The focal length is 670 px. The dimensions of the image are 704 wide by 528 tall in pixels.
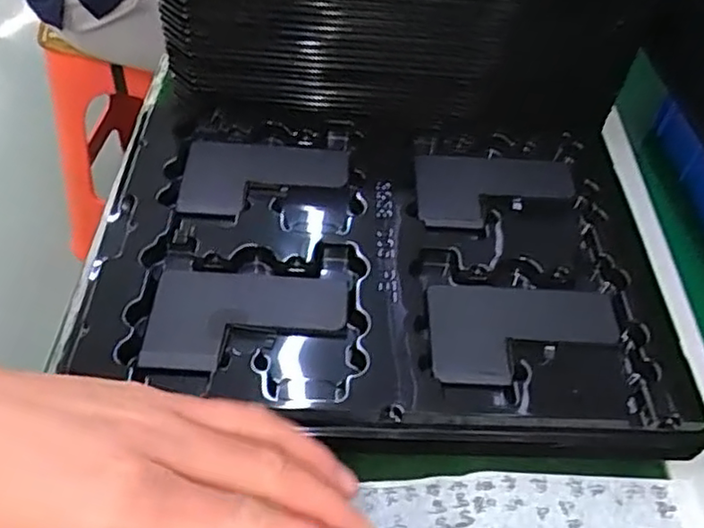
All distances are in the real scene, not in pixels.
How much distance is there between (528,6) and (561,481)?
0.27 meters

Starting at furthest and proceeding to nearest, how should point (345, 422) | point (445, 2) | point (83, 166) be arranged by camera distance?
1. point (83, 166)
2. point (445, 2)
3. point (345, 422)

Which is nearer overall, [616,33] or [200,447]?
[200,447]

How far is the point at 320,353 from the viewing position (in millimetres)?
328

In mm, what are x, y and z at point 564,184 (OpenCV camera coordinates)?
(129, -48, 409)

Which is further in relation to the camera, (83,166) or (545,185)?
(83,166)

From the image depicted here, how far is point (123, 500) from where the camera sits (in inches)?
8.08

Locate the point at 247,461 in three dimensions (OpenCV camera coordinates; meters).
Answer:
(-0.038, 0.071, 0.241)

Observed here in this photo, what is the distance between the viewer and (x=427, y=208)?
0.39 metres

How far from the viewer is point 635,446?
310mm

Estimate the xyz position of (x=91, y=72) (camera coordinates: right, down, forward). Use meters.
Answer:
(-0.404, -0.297, 1.038)

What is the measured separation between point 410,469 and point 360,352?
0.192 ft

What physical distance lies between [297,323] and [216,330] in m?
0.04

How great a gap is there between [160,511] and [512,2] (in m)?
0.34

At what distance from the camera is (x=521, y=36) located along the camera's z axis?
41.6cm

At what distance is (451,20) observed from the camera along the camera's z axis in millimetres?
409

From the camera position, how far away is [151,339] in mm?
317

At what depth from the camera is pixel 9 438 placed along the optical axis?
212 mm

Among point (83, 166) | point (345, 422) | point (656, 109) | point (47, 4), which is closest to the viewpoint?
point (345, 422)

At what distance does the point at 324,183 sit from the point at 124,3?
2.063 ft

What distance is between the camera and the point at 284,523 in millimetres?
236

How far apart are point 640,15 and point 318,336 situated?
0.899ft

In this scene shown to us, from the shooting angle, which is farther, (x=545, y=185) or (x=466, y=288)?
(x=545, y=185)
